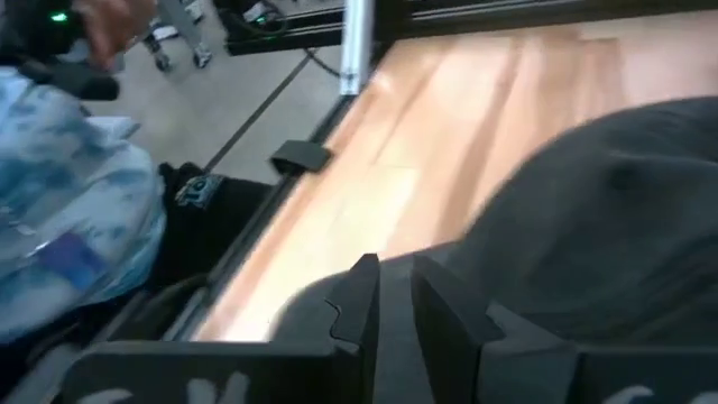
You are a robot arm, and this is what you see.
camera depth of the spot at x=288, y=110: 2243 millimeters
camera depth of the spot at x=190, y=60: 3482 millimeters
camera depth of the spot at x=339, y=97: 379 millimeters
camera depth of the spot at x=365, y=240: 244 millimeters
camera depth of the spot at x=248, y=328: 225 millimeters
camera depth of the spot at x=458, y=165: 265 millimeters
